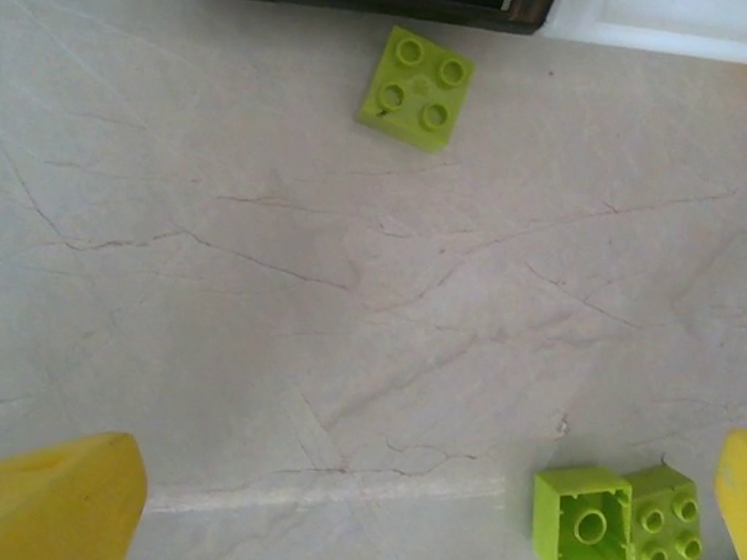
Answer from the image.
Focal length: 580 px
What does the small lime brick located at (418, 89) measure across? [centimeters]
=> 3.1 centimeters
